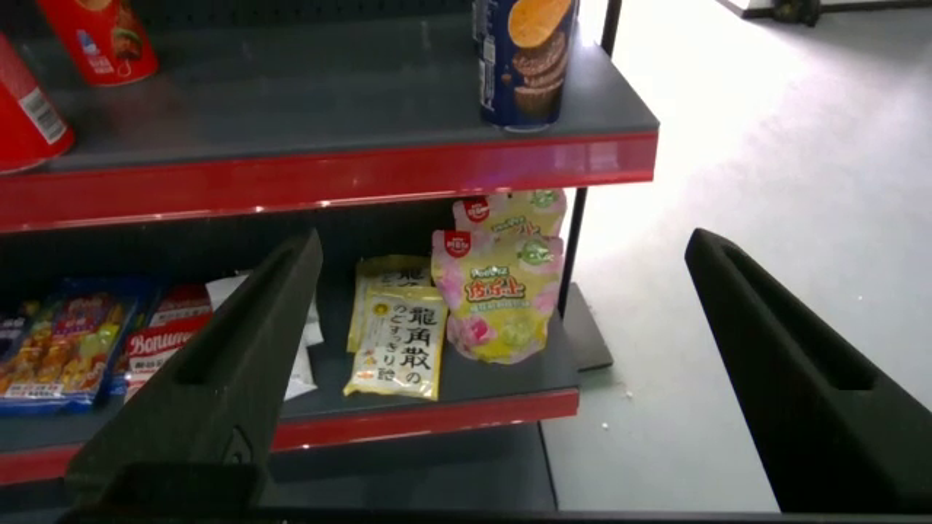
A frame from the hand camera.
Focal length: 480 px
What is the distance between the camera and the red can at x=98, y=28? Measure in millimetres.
423

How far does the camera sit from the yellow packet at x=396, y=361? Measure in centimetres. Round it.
71

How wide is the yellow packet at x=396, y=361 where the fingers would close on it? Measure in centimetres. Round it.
12

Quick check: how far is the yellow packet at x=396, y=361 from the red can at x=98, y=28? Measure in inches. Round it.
20

